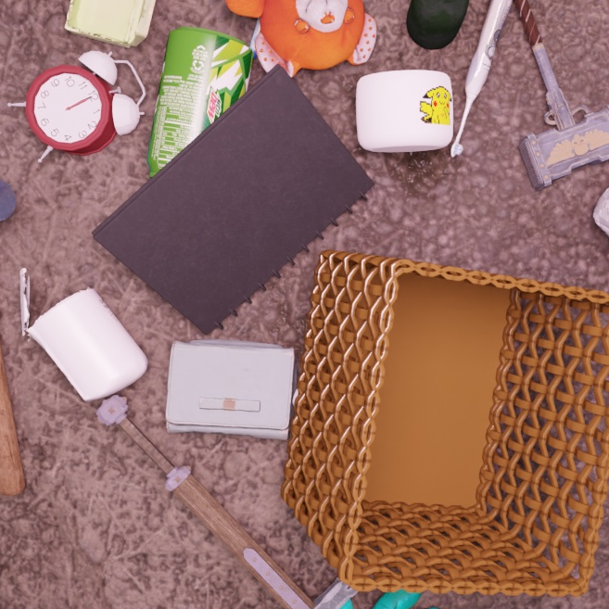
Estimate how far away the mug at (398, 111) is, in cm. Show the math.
Edge pixels: (355, 111), (452, 111)
True size ≈ 9.6 cm
Apparent size = 452 - 355 = 97 px
Focal length ≈ 850 px
Distance from the camera = focal length × true size / apparent size = 850 × 9.6 / 97 = 84.1 cm
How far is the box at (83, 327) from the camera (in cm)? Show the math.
Edge pixels: (21, 269), (124, 388)
True size ≈ 15.6 cm
Apparent size = √((124 - 21)² + (388 - 269)²) = 157 px
Distance from the camera = focal length × true size / apparent size = 850 × 15.6 / 157 = 84.5 cm
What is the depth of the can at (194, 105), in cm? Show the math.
Edge pixels: (182, 26), (155, 174)
True size ≈ 14.7 cm
Apparent size = √((182 - 155)² + (174 - 26)²) = 150 px
Distance from the camera = focal length × true size / apparent size = 850 × 14.7 / 150 = 83.3 cm
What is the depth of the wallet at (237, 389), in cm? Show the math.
Edge pixels: (167, 387), (294, 387)
True size ≈ 13.0 cm
Apparent size = 294 - 167 = 127 px
Distance from the camera = focal length × true size / apparent size = 850 × 13.0 / 127 = 87.0 cm
